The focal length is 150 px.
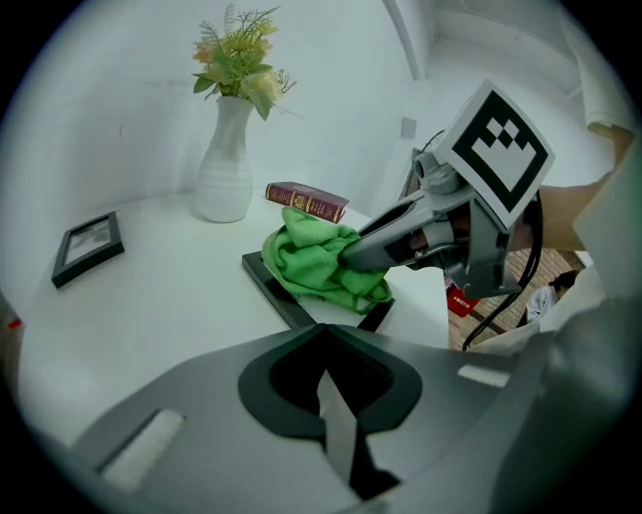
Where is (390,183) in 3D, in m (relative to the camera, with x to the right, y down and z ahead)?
(0.802, -0.838, 1.585)

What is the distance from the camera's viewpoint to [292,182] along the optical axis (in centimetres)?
49.4

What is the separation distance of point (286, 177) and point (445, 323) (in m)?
0.649

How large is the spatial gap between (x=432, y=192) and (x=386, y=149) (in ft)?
4.909

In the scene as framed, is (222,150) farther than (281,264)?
Yes

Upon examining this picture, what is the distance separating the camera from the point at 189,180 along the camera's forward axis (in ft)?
0.981

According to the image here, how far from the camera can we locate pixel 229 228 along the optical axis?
0.227 metres

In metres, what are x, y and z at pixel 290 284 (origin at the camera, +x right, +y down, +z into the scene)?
(-0.030, 0.028, 0.138)

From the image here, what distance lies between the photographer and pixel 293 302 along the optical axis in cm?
13.5

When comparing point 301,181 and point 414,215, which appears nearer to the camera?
point 414,215

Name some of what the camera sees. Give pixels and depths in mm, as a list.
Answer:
- cloth (311, 262): 137 mm

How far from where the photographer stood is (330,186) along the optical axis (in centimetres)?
81.5

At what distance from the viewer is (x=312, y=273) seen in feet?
0.461

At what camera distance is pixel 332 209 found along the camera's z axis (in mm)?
372

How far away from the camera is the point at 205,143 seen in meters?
0.281

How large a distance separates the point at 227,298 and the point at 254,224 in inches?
6.80

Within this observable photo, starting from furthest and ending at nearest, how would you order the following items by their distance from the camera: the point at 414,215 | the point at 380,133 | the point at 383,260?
the point at 380,133, the point at 383,260, the point at 414,215

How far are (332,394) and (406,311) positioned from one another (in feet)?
0.444
